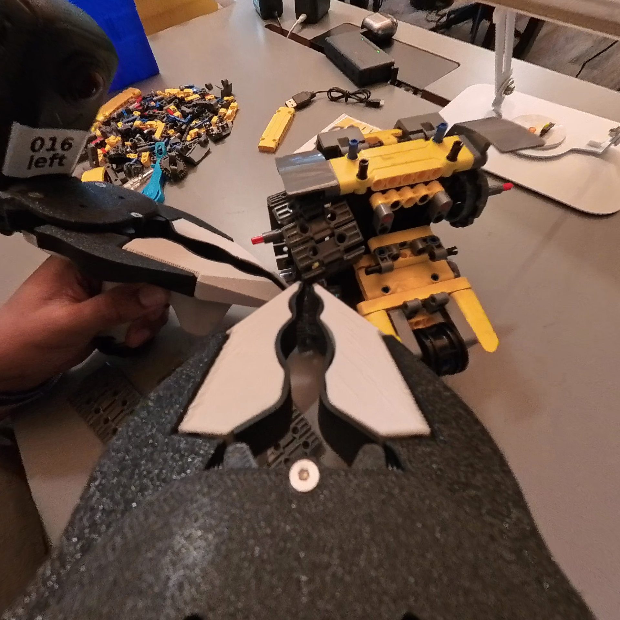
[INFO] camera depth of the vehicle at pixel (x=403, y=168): 5 in
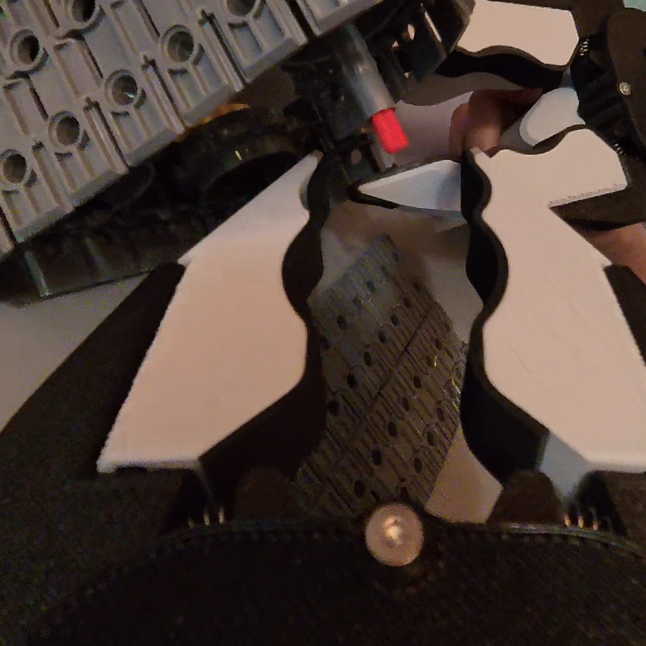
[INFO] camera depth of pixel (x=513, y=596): 2 in
